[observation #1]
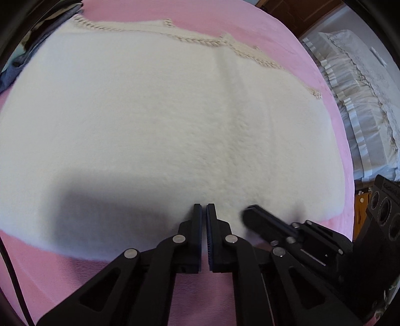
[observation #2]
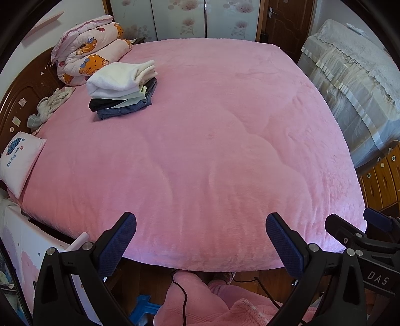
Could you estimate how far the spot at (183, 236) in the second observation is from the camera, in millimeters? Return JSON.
{"result_mm": 359}

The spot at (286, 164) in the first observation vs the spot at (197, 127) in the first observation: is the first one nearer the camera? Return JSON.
{"result": false}

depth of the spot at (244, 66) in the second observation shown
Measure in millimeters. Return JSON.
{"result_mm": 756}

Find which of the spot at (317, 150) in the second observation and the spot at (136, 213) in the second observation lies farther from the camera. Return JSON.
{"result": "spot at (317, 150) in the second observation"}

